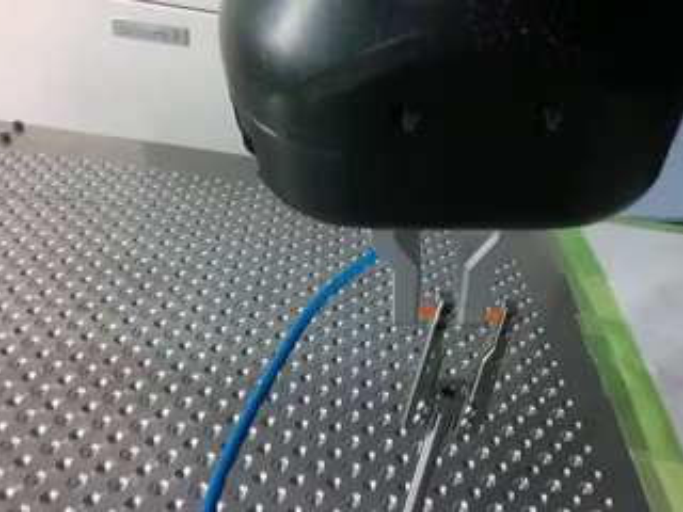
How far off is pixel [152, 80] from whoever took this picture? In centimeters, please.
110.9 centimeters
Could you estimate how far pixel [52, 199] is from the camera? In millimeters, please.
566 millimeters
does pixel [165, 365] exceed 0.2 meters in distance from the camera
yes
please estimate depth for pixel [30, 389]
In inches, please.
15.2 inches
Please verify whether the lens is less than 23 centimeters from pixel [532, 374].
no
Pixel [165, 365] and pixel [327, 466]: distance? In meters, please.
0.125 meters
